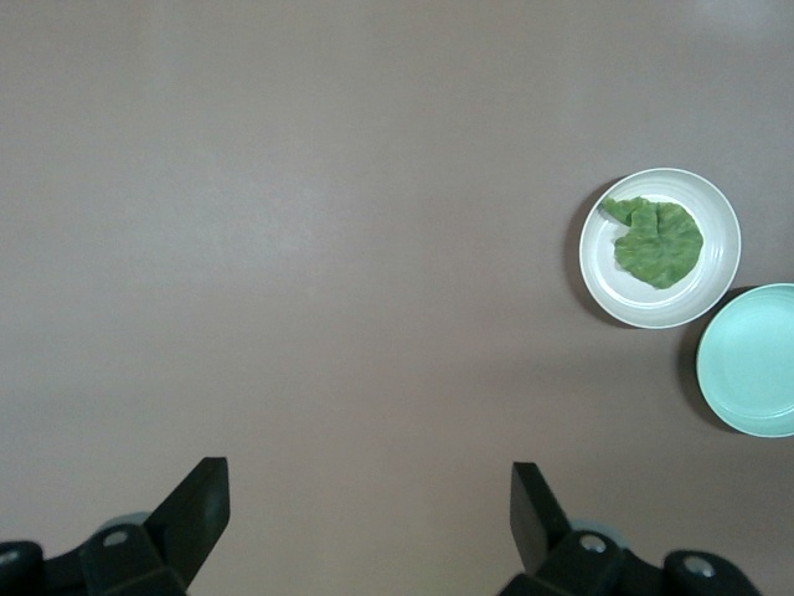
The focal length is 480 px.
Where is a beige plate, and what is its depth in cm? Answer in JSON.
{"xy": [596, 268], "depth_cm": 60.9}
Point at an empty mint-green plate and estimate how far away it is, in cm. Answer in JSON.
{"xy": [751, 360], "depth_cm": 62.1}
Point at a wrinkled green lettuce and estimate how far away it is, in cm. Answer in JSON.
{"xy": [658, 242], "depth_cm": 60.0}
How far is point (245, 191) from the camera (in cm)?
62.4
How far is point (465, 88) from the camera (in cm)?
60.3
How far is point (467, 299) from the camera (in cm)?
63.0
